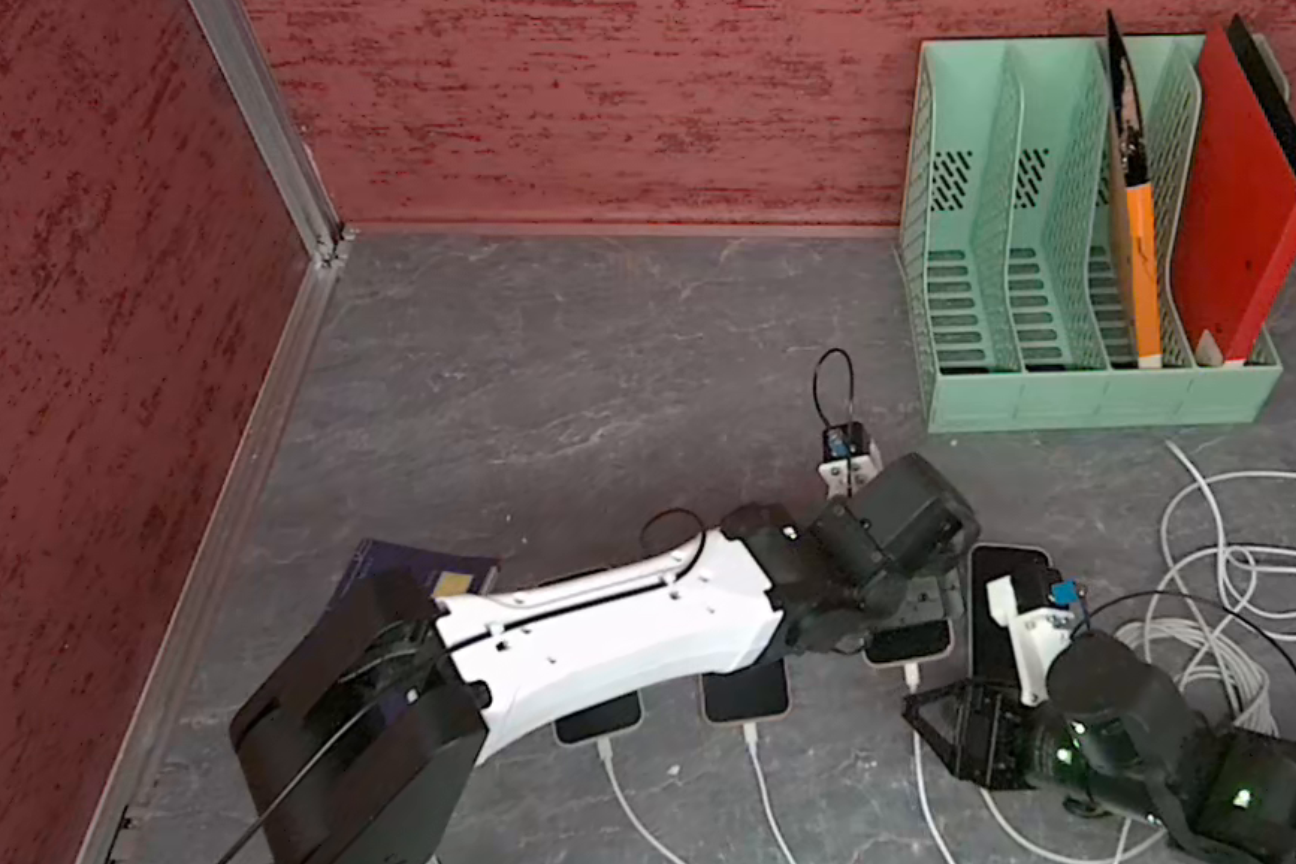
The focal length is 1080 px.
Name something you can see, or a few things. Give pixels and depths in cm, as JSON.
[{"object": "orange black book", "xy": [1136, 217], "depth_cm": 86.4}, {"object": "red folder", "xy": [1256, 221], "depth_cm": 86.6}, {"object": "green plastic file organizer", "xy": [1017, 305], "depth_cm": 115.6}, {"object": "white charging cable", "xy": [646, 833], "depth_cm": 82.7}]
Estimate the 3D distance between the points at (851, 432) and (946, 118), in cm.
41.9
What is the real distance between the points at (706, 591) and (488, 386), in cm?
60.5
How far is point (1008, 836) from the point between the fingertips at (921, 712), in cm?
12.1
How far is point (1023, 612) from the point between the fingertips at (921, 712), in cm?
12.1
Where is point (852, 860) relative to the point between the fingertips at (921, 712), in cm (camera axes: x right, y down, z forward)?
-5.1, 11.6, 1.1
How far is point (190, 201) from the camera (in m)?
1.014
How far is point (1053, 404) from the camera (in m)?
1.039
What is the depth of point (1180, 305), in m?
1.056
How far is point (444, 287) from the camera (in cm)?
118.6
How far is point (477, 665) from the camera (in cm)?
46.5
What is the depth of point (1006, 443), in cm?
106.1
